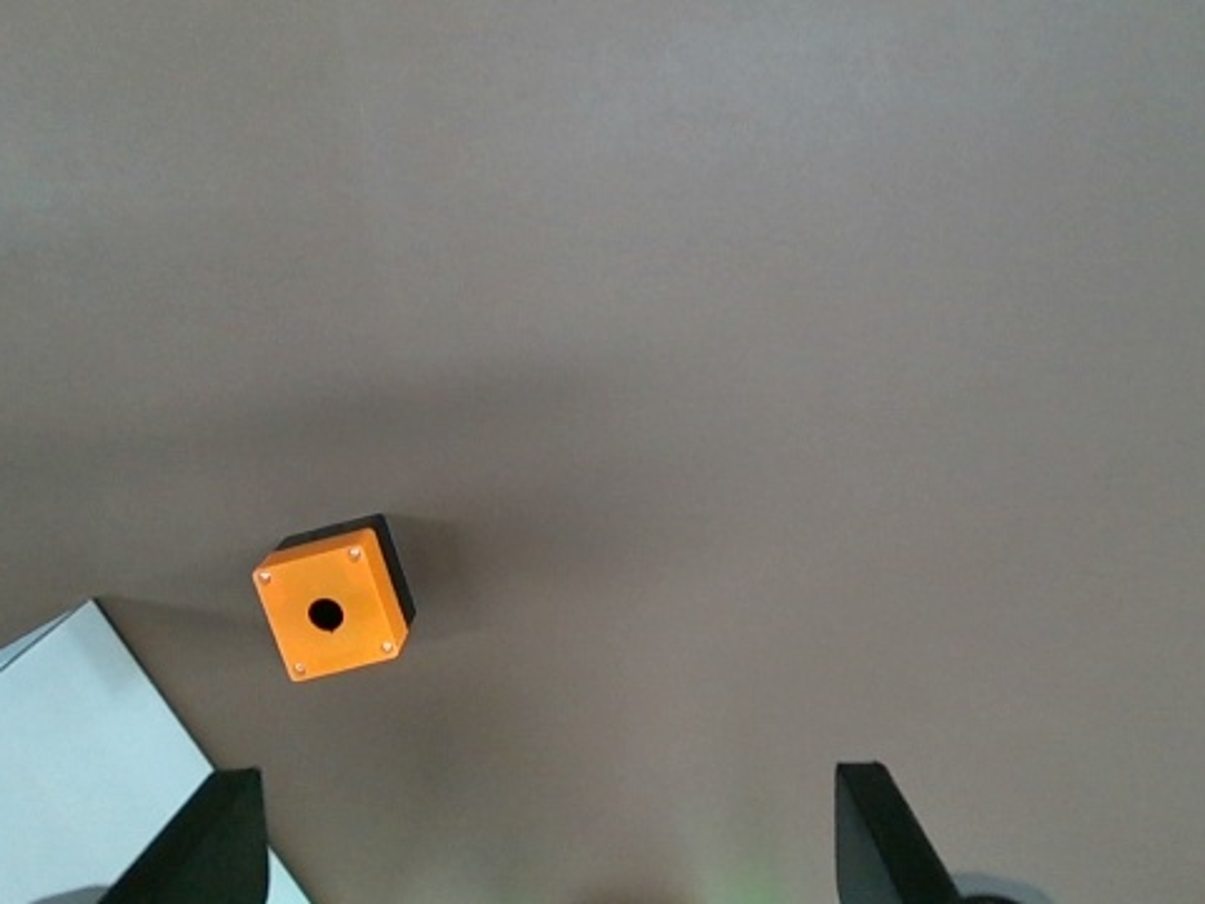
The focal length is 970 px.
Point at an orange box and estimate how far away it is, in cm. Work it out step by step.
Pixel: (334, 587)
Endpoints: (313, 531), (358, 667)
Apparent size = √((358 - 313)² + (667 - 531)²) = 143 px
Physical size ≈ 9.1 cm
Depth = focal length × physical size / apparent size = 970 × 9.1 / 143 = 61.7 cm
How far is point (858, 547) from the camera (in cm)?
65.8
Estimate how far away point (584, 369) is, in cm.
62.9
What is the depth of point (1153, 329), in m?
0.62
